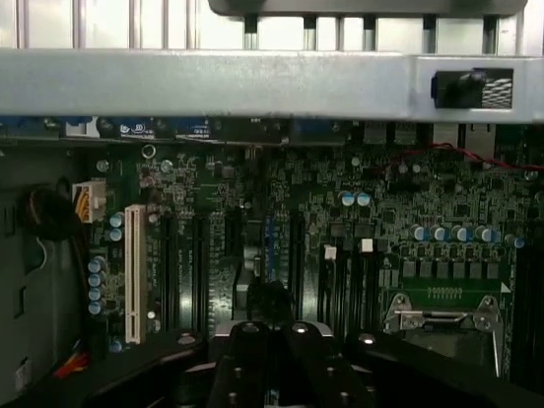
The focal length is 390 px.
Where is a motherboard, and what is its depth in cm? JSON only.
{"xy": [396, 233], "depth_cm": 24.5}
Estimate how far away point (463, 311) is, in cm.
24.3
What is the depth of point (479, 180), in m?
0.24
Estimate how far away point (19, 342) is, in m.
0.20
